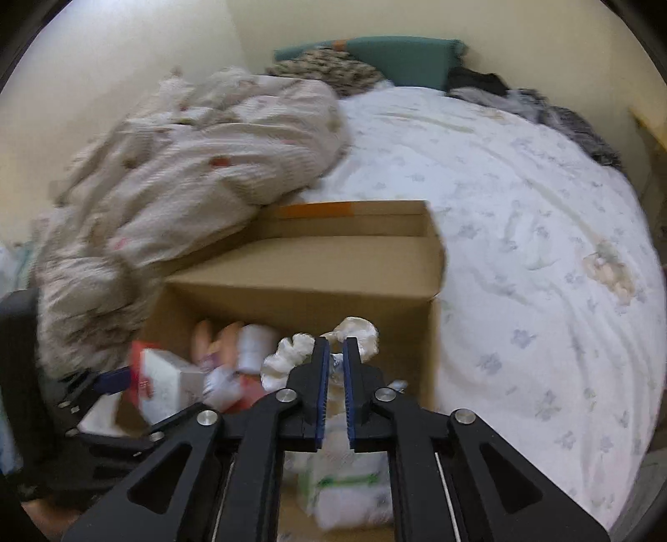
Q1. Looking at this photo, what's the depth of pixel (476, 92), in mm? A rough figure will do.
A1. 522 millimeters.

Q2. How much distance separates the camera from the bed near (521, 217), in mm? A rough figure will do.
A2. 300 millimeters.

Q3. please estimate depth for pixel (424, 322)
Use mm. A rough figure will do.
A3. 191 millimeters.

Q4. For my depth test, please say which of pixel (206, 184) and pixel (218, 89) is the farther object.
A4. Pixel (218, 89).

